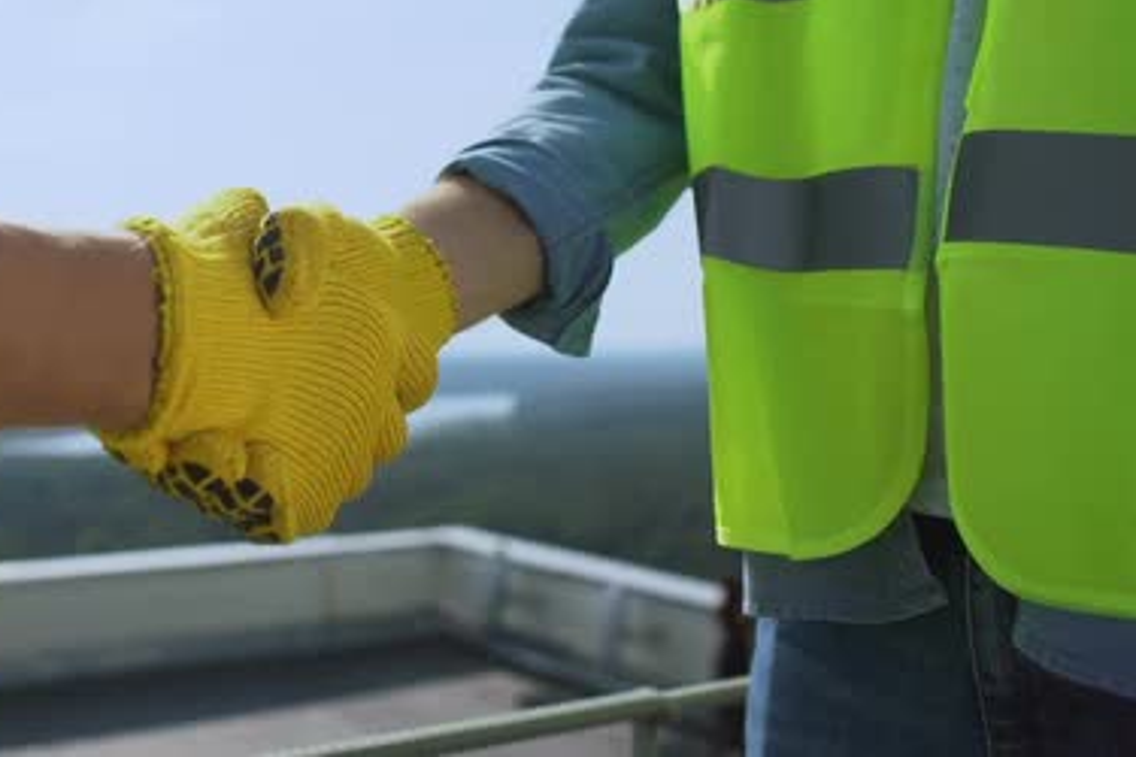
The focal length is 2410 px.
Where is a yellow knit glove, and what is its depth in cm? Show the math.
Location: (286, 358)
Endpoints: (210, 513), (352, 219)
Size in pixels = √((352 − 210)² + (513 − 219)²) = 326 px
True size ≈ 13.1 cm
Distance from the camera = focal length × true size / size in pixels = 2410 × 13.1 / 326 = 96.8 cm
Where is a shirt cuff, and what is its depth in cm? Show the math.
Location: (555, 240)
Endpoints: (504, 140), (589, 352)
Size in pixels = √((589 − 504)² + (352 − 140)²) = 228 px
True size ≈ 11.5 cm
Distance from the camera = focal length × true size / size in pixels = 2410 × 11.5 / 228 = 121.6 cm
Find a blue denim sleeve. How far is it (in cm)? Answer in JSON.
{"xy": [598, 128], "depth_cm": 123.5}
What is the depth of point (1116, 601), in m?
1.014
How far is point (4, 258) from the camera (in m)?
0.847
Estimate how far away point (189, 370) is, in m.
0.908
